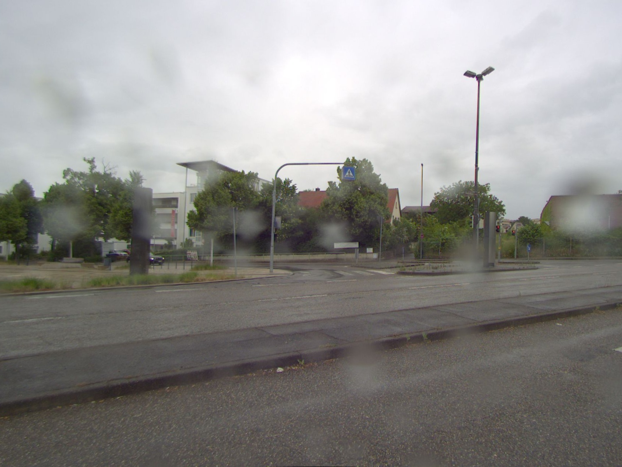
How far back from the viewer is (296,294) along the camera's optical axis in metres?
9.70

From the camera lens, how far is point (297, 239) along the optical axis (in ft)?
157

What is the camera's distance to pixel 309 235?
159 feet

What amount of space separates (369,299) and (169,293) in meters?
5.21

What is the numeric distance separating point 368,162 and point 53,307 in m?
38.3

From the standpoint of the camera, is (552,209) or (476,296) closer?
(476,296)

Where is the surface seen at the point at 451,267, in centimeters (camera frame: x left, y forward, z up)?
(-668, 1800, -156)

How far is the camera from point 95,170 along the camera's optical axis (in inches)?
2295

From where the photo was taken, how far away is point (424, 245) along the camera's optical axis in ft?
141

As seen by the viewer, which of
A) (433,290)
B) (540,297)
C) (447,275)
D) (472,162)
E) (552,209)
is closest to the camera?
(540,297)

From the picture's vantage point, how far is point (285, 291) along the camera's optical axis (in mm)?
10547

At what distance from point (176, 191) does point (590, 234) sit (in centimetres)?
6875

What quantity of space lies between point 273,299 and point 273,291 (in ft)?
4.69

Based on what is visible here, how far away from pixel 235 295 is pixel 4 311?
4.54 metres

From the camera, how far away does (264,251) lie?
1936 inches

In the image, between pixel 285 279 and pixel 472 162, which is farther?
pixel 472 162

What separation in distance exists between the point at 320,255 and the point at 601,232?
29194 mm

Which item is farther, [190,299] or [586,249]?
[586,249]

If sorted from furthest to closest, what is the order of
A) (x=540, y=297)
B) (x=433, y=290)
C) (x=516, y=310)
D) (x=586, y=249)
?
1. (x=586, y=249)
2. (x=433, y=290)
3. (x=540, y=297)
4. (x=516, y=310)

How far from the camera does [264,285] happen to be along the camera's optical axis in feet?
39.7

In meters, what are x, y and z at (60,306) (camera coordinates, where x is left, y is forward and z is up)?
(5.18, 8.06, -1.44)

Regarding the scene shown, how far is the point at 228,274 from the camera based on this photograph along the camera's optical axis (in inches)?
618

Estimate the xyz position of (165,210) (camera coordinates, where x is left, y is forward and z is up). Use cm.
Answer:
(3004, 7965, 459)
